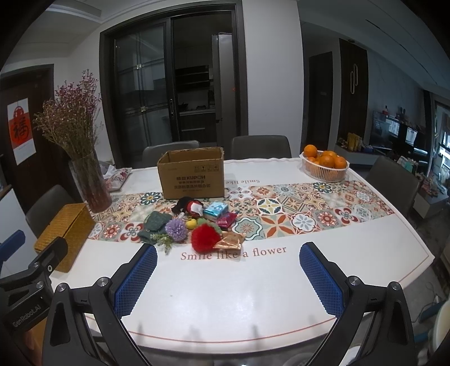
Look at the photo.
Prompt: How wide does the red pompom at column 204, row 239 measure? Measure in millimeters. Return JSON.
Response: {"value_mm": 75}

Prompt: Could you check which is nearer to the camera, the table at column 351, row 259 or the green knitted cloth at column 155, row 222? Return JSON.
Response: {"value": "table"}

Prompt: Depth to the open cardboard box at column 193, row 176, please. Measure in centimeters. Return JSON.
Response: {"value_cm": 58.6}

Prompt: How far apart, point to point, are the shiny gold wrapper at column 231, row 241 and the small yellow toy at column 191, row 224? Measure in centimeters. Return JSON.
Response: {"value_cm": 13.8}

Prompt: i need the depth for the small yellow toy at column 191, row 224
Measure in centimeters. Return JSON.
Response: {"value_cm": 48.9}

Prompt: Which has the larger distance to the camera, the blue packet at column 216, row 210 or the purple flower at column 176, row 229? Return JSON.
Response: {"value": "blue packet"}

